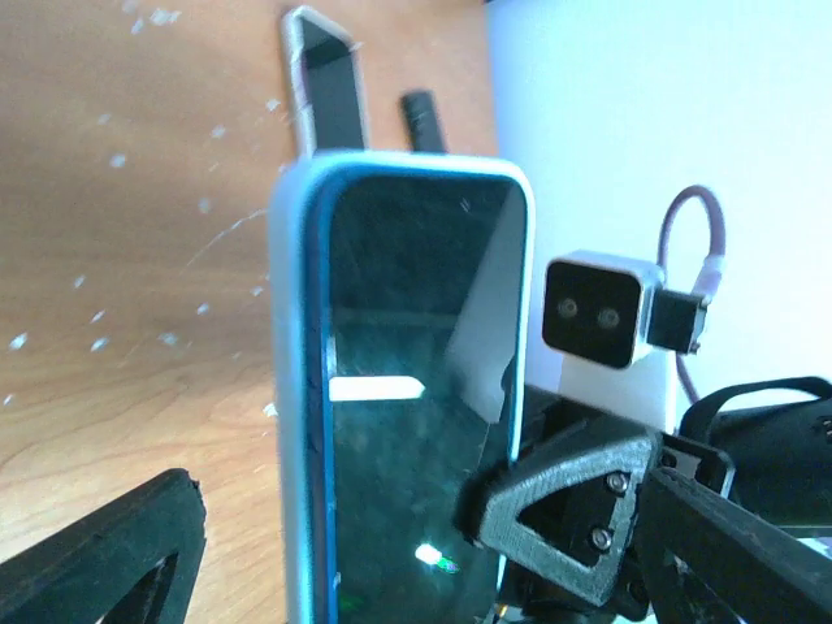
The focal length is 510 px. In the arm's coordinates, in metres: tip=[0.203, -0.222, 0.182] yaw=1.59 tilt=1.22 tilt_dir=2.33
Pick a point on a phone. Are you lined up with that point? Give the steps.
Phone: at (399, 252)
Where the gripper would land, going straight down: (308, 493)
Offset right in the picture ≈ 0.000 m
Offset up in the picture ≈ 0.050 m
Picture right, in the arm's axes = (cos(yaw), sin(yaw)) = (cos(1.59), sin(1.59)) = (-0.019, 1.000)
Picture up, in the arm's axes = (-sin(yaw), cos(yaw)) = (-1.000, -0.019)
Move = offset right × picture right + offset up × picture up = 0.000 × (-0.019, 1.000) + 0.050 × (-1.000, -0.019) = (-0.050, -0.001) m
New position = tip + move = (0.203, -0.222) + (-0.050, -0.001) = (0.153, -0.223) m
Distance to move = √((-0.050)² + (-0.001)²) = 0.050 m
Lined up (within 0.02 m)? 0.050 ≥ 0.02, so no
